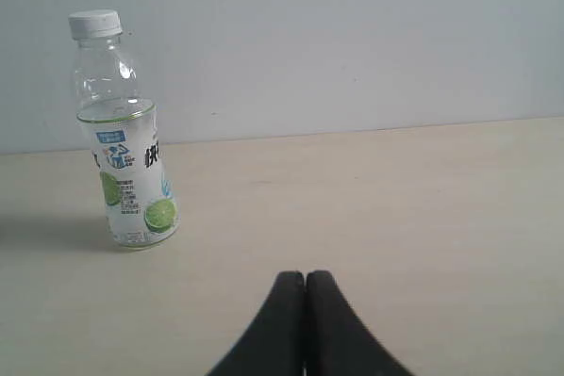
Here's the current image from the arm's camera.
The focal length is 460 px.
Tell me the x, y, z offset in m from the gripper's fingertips to the bottle, along camera axes x right, y down, z forward.
(-0.154, -0.081, 0.272)
